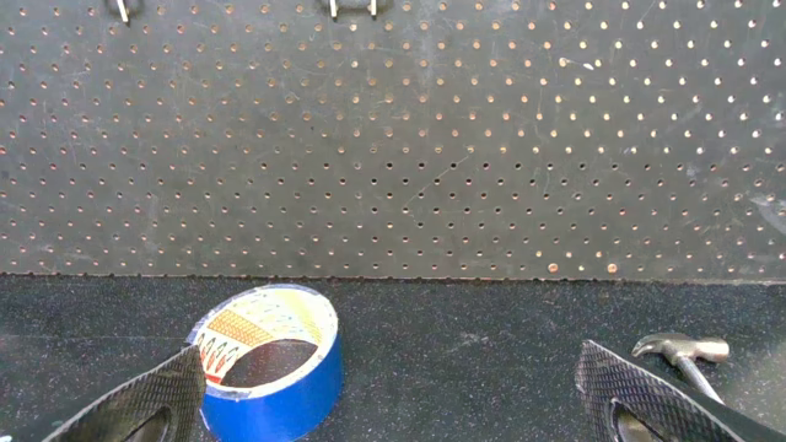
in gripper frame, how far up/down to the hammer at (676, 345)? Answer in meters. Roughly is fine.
down by 0.13 meters
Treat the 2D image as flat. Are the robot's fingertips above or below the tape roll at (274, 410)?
above
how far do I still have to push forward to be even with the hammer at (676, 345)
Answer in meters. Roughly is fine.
0.13 meters
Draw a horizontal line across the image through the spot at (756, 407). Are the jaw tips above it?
yes
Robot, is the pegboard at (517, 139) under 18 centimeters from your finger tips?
no
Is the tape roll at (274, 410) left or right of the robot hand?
left
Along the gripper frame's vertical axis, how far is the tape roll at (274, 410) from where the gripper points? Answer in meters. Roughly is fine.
down by 0.12 meters
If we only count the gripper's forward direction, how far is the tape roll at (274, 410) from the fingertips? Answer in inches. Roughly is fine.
3 inches
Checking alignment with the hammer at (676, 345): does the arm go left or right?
right
